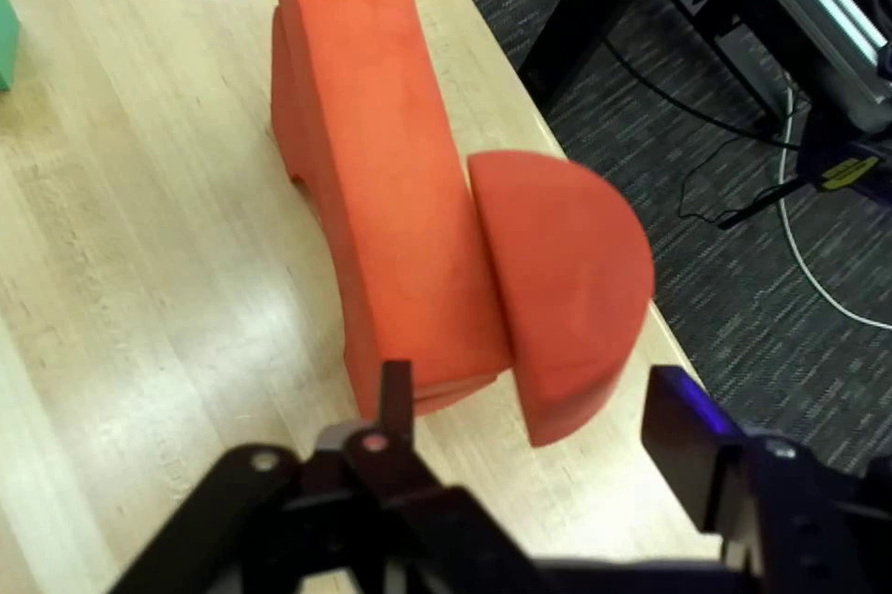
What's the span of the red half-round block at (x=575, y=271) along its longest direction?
7.5 cm
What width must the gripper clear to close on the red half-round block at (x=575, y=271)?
4.3 cm
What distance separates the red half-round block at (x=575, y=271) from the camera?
18.4 cm
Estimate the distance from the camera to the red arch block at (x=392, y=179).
19.7 cm
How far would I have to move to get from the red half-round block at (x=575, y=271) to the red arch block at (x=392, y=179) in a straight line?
5.8 cm
